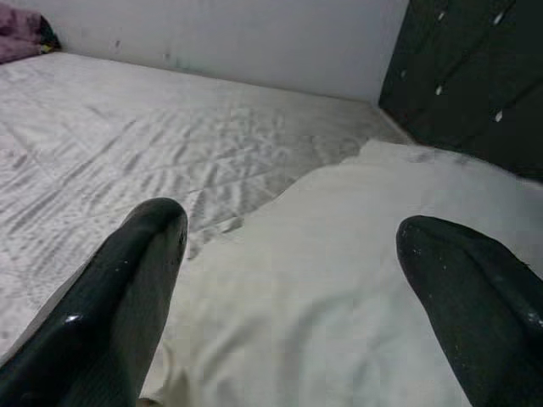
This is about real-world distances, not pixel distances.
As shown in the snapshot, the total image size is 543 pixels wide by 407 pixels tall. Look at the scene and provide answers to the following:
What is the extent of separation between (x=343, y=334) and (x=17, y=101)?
0.942m

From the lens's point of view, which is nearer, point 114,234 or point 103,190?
point 114,234

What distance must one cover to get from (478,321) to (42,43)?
1.537m

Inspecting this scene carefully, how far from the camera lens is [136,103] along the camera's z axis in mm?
935

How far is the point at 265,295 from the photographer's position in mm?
253

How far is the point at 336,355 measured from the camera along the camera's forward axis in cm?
21.8

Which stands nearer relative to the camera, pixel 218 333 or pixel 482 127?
pixel 218 333

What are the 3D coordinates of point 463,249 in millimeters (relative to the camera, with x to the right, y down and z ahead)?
(41, 10, 74)

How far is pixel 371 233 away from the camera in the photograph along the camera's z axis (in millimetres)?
292

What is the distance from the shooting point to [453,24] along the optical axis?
914 mm

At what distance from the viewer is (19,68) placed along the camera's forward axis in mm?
1029

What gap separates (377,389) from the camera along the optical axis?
20.1cm

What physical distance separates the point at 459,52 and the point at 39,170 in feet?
3.193

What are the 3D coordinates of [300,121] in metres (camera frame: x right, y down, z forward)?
(0.082, -0.243, 1.031)

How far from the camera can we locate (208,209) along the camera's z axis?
561mm

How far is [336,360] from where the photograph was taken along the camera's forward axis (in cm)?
21.6

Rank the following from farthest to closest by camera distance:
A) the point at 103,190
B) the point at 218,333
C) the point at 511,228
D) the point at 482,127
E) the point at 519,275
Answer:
the point at 482,127
the point at 103,190
the point at 511,228
the point at 218,333
the point at 519,275

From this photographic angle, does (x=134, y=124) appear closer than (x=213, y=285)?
No

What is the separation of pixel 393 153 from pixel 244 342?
35.1cm

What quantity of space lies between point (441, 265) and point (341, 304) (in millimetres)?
165

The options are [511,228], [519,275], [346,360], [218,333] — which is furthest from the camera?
[511,228]

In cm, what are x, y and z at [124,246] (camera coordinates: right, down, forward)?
(-3.0, 0.9, 7.0)

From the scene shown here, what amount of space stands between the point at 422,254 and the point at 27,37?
1494 mm
